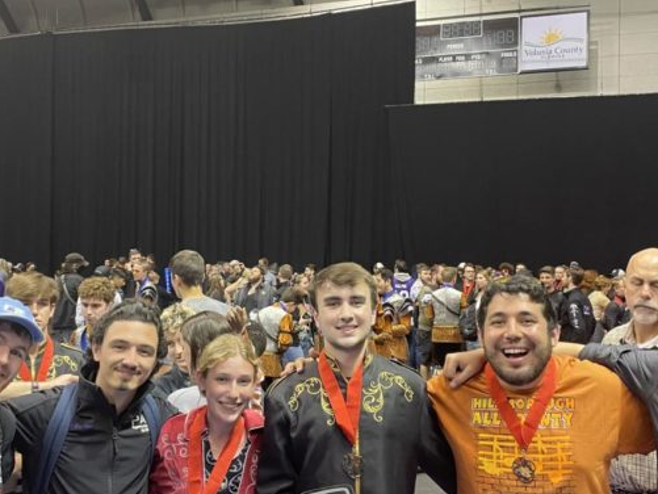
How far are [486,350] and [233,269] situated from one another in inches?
410

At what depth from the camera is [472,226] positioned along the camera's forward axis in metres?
14.0

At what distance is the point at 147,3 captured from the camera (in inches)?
677

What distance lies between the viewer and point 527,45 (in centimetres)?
1428

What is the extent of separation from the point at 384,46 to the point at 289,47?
2046 millimetres

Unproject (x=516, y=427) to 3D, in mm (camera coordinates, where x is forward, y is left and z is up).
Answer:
(2096, -504, -487)

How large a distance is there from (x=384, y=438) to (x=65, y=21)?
59.8ft

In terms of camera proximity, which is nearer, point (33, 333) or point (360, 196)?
point (33, 333)

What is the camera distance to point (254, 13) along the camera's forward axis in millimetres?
16595

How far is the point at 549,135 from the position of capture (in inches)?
529

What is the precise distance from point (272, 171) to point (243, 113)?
1.39m

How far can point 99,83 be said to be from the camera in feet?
54.5

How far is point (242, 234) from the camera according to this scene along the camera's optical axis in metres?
15.7

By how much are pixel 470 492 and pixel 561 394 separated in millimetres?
366

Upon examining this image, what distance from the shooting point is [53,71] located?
16.7 m

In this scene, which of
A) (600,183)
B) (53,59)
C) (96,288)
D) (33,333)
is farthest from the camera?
(53,59)

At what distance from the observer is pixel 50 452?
6.73 feet

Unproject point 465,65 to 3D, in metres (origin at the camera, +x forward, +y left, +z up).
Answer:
(14.73, -2.57, 3.45)

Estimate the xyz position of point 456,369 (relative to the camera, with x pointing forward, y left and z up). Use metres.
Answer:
(2.24, -0.37, -0.35)

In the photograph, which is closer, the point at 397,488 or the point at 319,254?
the point at 397,488

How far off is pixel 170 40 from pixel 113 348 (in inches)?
594

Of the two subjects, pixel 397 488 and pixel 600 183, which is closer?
pixel 397 488

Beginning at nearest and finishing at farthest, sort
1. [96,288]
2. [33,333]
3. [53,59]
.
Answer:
[33,333] < [96,288] < [53,59]
